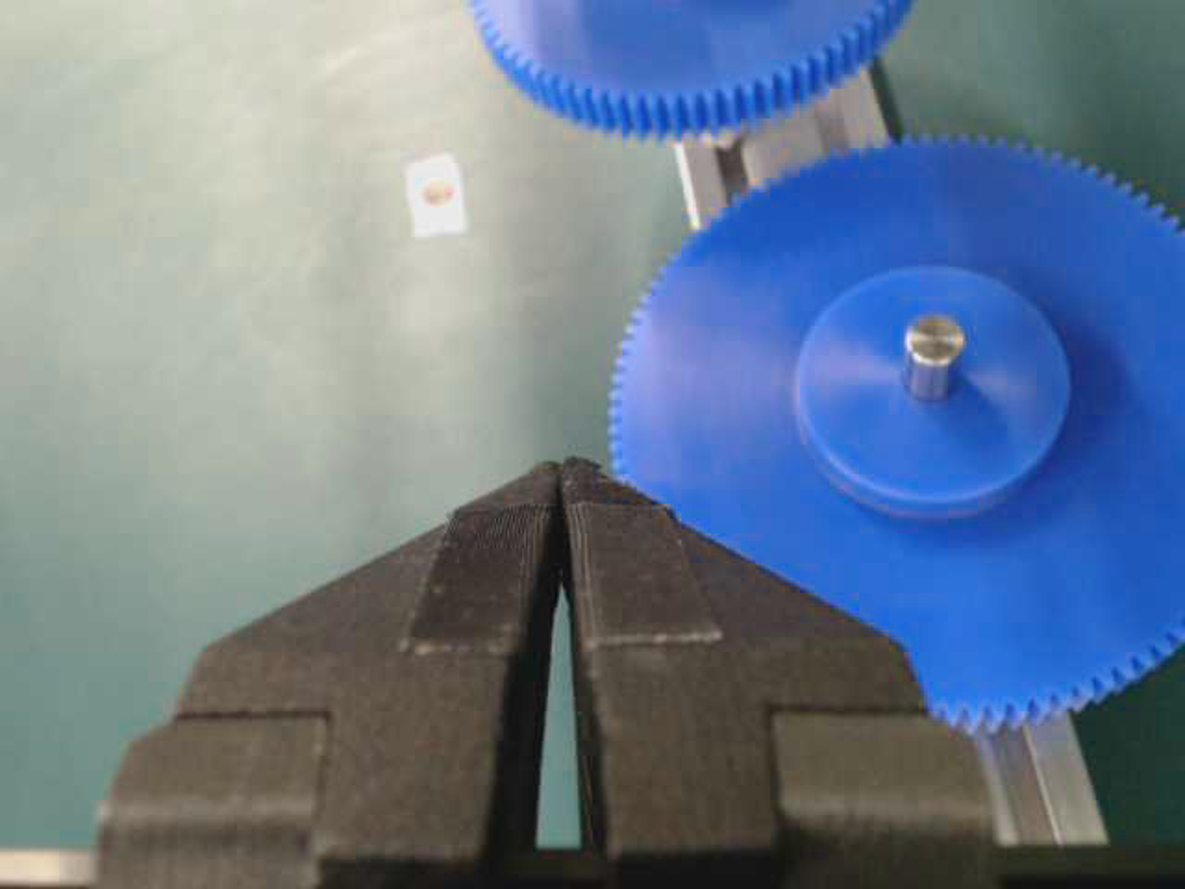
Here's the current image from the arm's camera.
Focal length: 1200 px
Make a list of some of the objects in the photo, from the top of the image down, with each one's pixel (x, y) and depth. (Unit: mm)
- small white square: [436, 197]; 397 mm
- metal shaft: [934, 345]; 251 mm
- blue plastic gear: [1056, 597]; 254 mm
- metal rail: [1041, 789]; 261 mm

